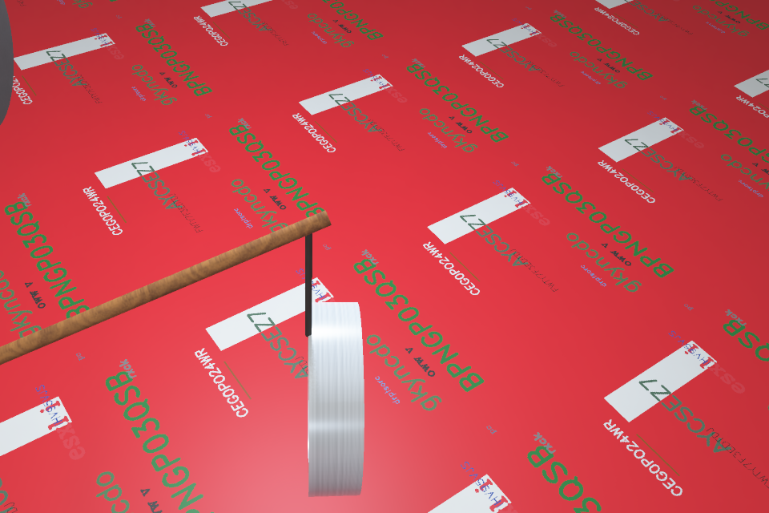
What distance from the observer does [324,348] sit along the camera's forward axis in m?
0.373

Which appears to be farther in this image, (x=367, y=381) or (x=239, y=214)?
(x=239, y=214)

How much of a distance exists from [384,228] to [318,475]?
18.50 inches

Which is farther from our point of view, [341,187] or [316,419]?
[341,187]

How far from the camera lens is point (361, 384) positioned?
0.367m

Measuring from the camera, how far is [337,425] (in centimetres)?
36.4

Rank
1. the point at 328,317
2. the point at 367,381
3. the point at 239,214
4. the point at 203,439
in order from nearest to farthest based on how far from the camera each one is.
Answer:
the point at 328,317 → the point at 203,439 → the point at 367,381 → the point at 239,214

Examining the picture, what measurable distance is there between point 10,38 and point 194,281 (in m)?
0.150

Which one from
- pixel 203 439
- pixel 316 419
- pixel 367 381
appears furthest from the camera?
pixel 367 381

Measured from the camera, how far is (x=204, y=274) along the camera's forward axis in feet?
1.062

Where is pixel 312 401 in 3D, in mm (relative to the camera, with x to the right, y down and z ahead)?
(-31, 62, 363)

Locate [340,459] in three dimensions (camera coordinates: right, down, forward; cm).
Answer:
(-1.9, 8.9, 36.9)

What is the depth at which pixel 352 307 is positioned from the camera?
398 mm

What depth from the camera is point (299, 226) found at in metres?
0.327

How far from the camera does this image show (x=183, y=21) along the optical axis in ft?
3.499

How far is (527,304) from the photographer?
76.8 cm

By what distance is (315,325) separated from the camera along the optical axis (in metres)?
0.382

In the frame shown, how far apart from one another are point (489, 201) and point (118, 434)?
425mm

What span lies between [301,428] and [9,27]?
15.20 inches

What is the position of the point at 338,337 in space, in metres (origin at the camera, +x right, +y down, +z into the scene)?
(-0.021, 0.036, 0.377)

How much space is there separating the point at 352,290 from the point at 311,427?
40.5 centimetres

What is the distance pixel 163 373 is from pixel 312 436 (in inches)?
14.09
